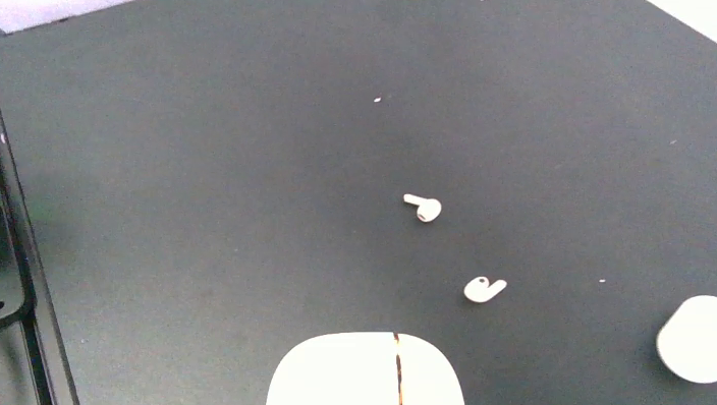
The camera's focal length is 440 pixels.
Prompt: Out of pixel (498, 37) and the white oval charging case located at (703, 340), which one is the farther away? Reply in plain English.
Response: Of pixel (498, 37) and the white oval charging case located at (703, 340), the more remote from the camera is pixel (498, 37).

Prompt: Compare the depth of pixel (605, 147) and pixel (359, 52); which is closer to the camera? Reply in plain English.
Response: The nearer to the camera, of pixel (605, 147) and pixel (359, 52), is pixel (605, 147).

Prompt: Between pixel (442, 3) and pixel (11, 69), which is further from where the shot was taken? Reply in plain English.
Response: As for pixel (11, 69) and pixel (442, 3), the farther away is pixel (442, 3).

Prompt: In this image, which is closer: pixel (230, 26) or pixel (198, 214)? Reply in plain English.
Response: Between pixel (230, 26) and pixel (198, 214), the one that comes first in depth is pixel (198, 214).

